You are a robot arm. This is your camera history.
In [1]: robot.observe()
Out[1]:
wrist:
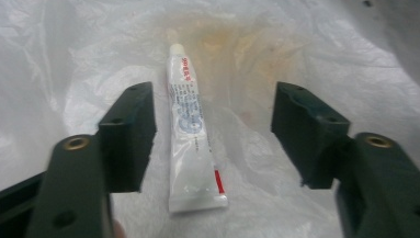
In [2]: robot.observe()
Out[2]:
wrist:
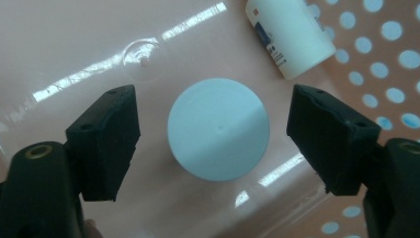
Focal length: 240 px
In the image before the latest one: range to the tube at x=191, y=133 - 0.156 meters
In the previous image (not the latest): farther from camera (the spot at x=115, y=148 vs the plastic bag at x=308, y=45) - The plastic bag at x=308, y=45
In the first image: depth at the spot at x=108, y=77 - 0.182 meters
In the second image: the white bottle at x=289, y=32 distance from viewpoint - 0.126 meters
